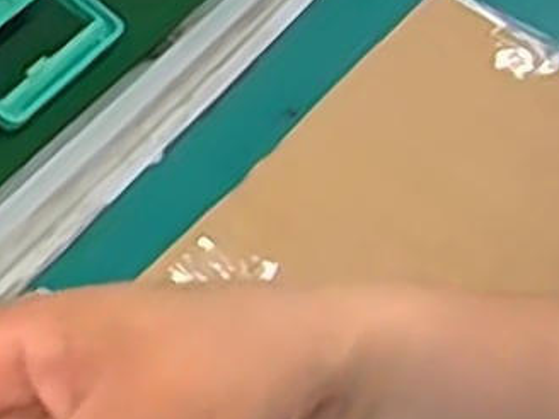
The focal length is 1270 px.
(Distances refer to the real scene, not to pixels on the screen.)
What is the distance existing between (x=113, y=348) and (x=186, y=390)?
1.9 centimetres

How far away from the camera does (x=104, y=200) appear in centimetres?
54.5

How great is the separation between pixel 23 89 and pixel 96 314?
0.962ft

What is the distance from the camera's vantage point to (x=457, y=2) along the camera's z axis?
0.632 m

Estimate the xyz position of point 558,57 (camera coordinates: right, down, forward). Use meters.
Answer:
(0.137, -0.075, 0.614)

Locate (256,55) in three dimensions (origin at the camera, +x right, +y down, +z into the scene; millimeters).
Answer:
(-11, -74, 606)

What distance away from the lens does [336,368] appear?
319 mm

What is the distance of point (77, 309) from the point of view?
0.297 m

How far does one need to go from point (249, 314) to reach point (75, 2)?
330mm

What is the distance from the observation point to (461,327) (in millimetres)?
360

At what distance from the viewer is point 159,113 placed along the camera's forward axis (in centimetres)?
58.7

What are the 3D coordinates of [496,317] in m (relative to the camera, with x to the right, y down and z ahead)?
(0.064, 0.032, 0.371)

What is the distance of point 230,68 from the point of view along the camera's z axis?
602 millimetres

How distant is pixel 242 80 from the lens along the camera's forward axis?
59.6cm

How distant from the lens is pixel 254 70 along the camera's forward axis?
59.8 cm

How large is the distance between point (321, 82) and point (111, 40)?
0.100m
